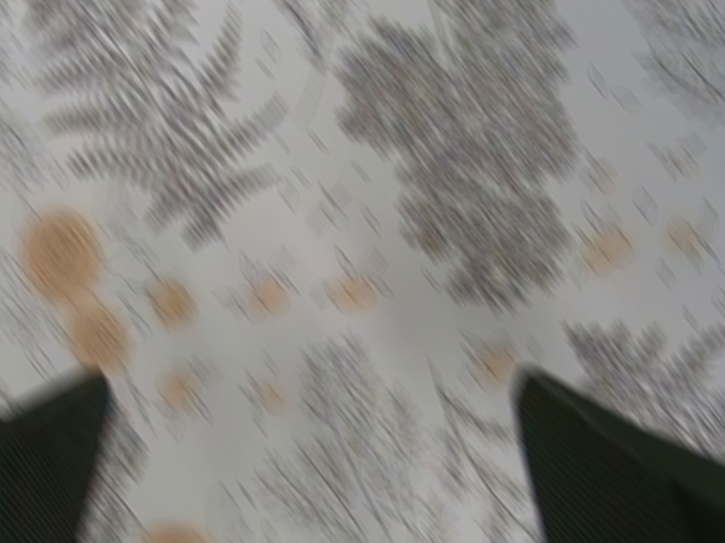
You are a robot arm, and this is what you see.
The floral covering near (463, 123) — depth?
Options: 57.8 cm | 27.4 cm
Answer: 27.4 cm
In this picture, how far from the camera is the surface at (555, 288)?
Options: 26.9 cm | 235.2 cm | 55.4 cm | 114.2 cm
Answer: 26.9 cm
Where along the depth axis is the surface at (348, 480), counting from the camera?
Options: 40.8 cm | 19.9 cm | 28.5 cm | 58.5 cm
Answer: 28.5 cm
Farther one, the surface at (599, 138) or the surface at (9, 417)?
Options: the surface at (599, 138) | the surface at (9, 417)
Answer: the surface at (599, 138)
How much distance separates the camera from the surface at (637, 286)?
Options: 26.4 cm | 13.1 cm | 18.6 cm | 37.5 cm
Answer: 26.4 cm
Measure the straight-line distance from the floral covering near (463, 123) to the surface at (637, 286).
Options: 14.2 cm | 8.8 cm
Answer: 8.8 cm
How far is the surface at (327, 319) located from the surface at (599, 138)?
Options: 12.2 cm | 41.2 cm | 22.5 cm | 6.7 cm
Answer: 12.2 cm
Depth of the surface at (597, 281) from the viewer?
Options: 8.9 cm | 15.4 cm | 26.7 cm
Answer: 26.7 cm
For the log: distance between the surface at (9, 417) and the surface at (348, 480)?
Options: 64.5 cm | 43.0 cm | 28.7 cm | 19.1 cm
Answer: 19.1 cm
